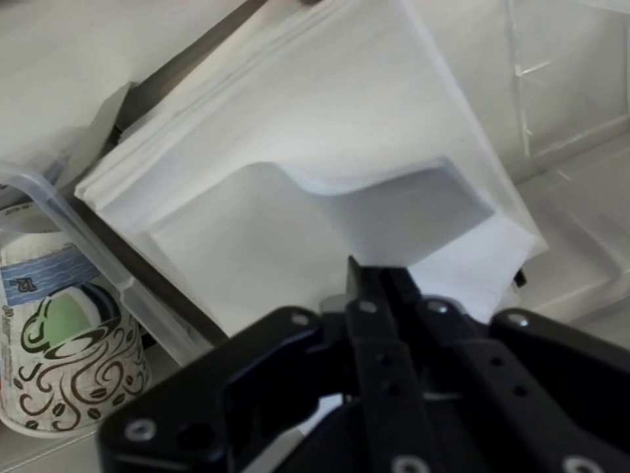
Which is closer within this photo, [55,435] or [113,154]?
[113,154]

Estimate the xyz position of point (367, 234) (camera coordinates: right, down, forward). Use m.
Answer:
(0.017, -0.001, 0.161)

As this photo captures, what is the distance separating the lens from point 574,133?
33.0cm

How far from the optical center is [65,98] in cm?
25.4

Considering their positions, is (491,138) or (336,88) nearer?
(336,88)

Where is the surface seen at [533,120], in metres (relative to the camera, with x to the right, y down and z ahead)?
(0.140, -0.074, 0.318)

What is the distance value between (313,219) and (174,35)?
14.4 cm

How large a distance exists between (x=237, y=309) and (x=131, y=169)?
6.5cm

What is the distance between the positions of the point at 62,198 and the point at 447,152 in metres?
0.139

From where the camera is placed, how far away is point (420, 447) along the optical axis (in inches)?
2.88

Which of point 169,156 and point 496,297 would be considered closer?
point 169,156

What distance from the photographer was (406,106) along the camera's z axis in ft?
0.531

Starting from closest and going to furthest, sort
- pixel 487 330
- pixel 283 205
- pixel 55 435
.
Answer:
pixel 487 330
pixel 283 205
pixel 55 435

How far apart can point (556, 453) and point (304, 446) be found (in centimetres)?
3.9

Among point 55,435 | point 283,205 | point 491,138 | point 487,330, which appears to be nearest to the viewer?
point 487,330

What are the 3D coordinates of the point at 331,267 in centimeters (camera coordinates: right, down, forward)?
(0.6, 1.2, 18.2)

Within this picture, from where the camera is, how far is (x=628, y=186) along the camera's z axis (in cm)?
30.3

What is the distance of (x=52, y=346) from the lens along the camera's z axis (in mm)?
240

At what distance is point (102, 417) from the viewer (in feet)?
0.855

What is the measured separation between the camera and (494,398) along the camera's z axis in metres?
0.088

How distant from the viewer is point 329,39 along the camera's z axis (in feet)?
0.486
